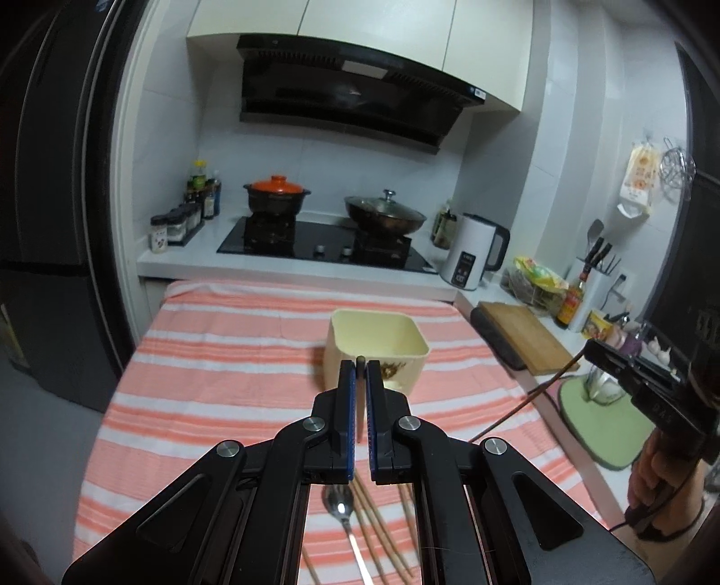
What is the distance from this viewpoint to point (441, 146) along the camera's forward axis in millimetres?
1192

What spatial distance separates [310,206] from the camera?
124.2 centimetres

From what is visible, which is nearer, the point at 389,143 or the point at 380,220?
the point at 380,220

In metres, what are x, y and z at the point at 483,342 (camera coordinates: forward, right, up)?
(0.722, 0.354, -0.126)

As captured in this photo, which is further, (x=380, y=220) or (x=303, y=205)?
(x=303, y=205)

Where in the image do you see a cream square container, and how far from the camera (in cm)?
(378, 333), 55.5 cm

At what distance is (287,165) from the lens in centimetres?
112.1

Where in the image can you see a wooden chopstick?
[360,360]

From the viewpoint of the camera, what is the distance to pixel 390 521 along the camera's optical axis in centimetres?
29.1

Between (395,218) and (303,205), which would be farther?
(303,205)

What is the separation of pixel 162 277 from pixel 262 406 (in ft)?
1.754

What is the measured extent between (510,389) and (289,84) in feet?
3.979

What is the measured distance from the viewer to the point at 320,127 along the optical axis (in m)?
1.059

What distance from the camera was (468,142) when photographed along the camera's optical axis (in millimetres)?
1176

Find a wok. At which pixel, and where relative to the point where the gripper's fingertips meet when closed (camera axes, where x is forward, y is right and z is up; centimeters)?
(385, 216), offset (78.1, 9.4, 30.9)

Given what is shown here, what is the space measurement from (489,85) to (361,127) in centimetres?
56.6

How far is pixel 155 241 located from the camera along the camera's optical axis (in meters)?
0.667

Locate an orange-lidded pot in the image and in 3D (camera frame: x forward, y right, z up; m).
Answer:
(277,196), at (0.864, -0.269, 0.340)

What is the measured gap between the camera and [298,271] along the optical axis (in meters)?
0.769

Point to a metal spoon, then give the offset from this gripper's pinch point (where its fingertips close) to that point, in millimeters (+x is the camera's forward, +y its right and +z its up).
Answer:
[340, 500], offset (168, -23, -235)

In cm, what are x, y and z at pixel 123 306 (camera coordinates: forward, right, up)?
(61.7, -70.2, -2.5)

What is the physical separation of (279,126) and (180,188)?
50.0 cm
